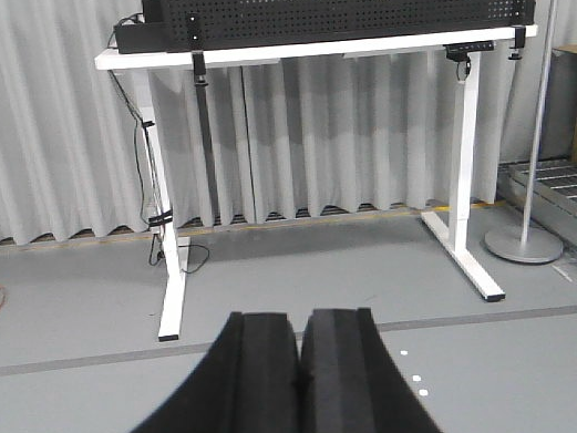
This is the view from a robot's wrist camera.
How much farther away does the surface at (x=524, y=90) sit than the surface at (x=35, y=83)?
Answer: 0.32 m
I want to know how far the surface at (x=532, y=220) is from the camera.
Answer: 2.23 m
Estimate how far from the lens the surface at (x=290, y=92) is.
Answer: 2.16 m
What's the depth of the surface at (x=548, y=189) in this frame?
Answer: 2.08 m
